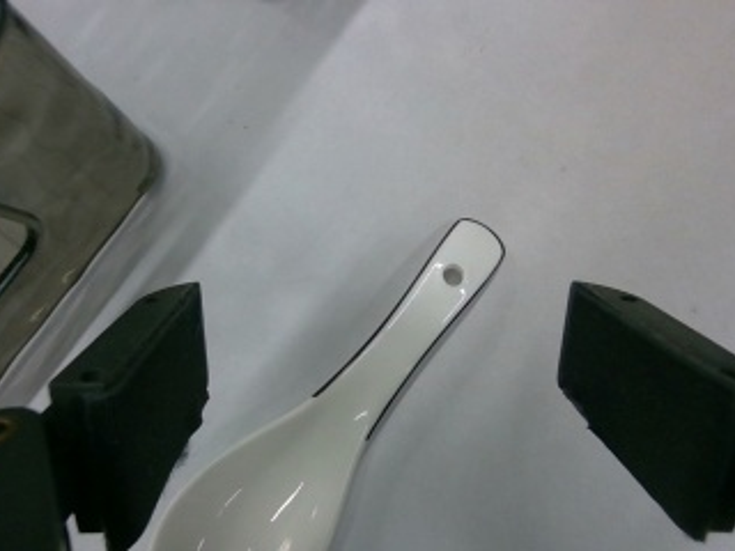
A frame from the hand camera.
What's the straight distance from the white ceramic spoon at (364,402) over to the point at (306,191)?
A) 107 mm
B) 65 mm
B
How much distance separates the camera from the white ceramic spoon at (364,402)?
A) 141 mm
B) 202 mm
A
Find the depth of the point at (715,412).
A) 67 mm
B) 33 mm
A
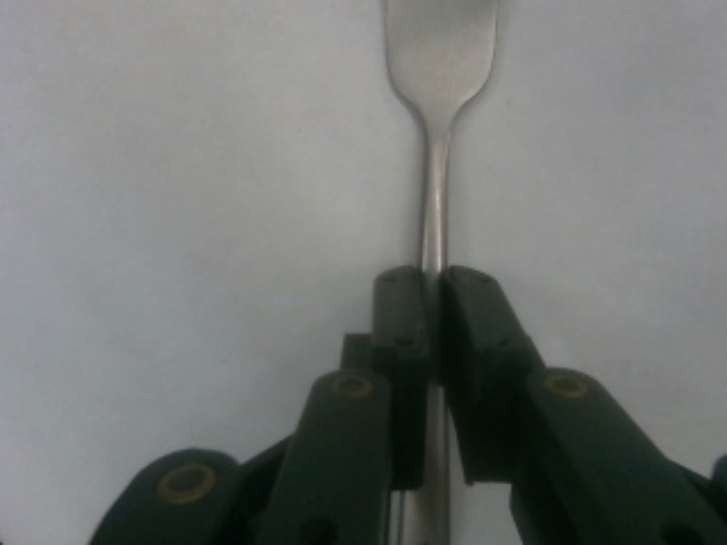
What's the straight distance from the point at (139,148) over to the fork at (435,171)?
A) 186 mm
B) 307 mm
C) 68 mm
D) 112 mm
C
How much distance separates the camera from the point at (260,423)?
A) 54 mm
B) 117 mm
B
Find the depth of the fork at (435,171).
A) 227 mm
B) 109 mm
B
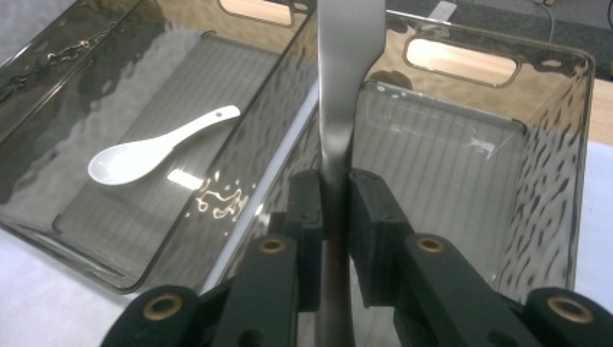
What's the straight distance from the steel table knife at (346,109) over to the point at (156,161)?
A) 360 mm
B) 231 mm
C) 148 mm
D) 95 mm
B
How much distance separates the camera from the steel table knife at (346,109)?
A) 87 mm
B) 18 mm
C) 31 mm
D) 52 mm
A
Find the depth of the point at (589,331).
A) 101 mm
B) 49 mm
B
